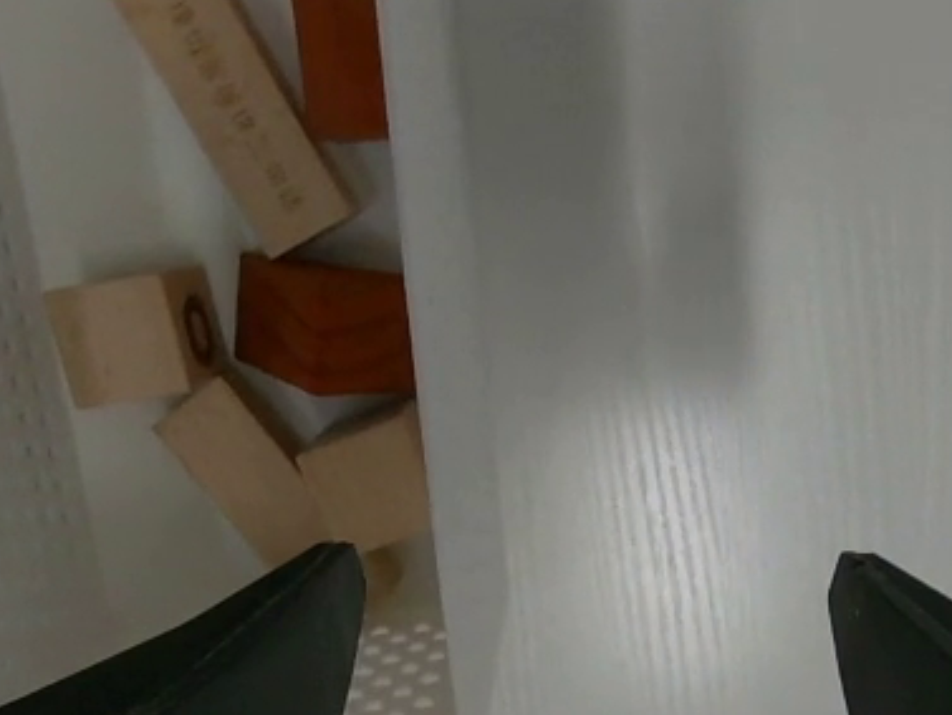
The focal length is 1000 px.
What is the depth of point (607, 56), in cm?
25.8
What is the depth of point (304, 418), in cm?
27.1
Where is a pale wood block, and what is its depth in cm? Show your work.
Position in the image: (178, 3)
Opposite edges: (191, 120), (275, 69)
Size in pixels = √((275 − 191)² + (120 − 69)²) = 98 px
Physical size ≈ 2.5 cm
Distance = focal length × physical size / size in pixels = 1000 × 2.5 / 98 = 25.5 cm
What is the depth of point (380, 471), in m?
0.252
